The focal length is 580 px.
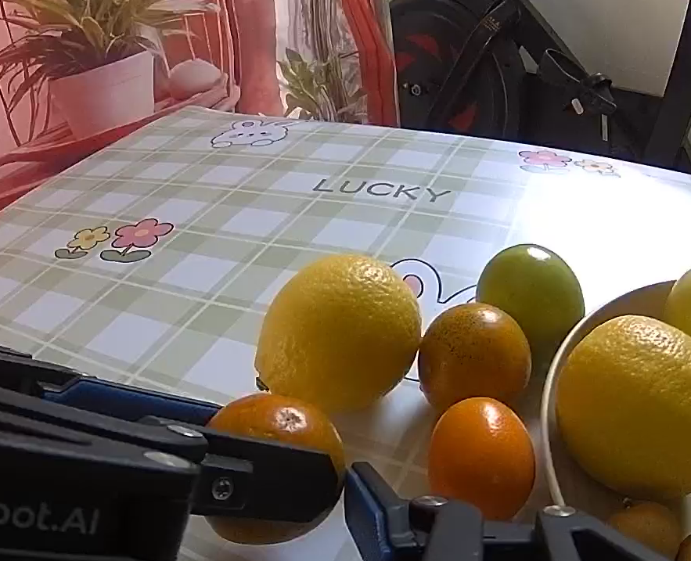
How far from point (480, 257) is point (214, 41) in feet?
1.899

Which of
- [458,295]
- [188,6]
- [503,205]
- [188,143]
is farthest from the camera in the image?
[188,6]

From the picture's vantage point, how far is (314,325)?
193mm

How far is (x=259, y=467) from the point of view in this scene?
0.104m

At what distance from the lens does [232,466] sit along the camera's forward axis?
3.83 inches

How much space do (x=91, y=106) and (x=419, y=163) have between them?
429mm

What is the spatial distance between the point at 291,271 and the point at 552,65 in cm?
68.1

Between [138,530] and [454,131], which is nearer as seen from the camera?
[138,530]

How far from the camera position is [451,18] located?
1121 millimetres

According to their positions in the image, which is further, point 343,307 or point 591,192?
point 591,192

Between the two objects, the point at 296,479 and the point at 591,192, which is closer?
the point at 296,479

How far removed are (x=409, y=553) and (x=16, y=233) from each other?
1.320 ft

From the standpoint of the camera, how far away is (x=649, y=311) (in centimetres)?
22.4

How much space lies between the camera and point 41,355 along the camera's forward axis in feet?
0.860

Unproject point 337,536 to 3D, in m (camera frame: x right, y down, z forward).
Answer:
(-0.001, 0.081, 0.173)

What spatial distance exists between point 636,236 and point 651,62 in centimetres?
106.1

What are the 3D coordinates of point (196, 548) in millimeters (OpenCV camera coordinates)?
(-47, 87, 171)

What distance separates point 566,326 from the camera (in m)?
0.215

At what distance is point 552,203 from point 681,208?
0.095 m

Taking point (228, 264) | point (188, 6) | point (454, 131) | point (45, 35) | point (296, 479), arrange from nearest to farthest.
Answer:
point (296, 479) → point (228, 264) → point (45, 35) → point (188, 6) → point (454, 131)

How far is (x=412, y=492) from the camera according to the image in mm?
187

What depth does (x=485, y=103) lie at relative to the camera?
115.9 centimetres

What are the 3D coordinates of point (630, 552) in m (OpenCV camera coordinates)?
(0.043, 0.038, 0.072)
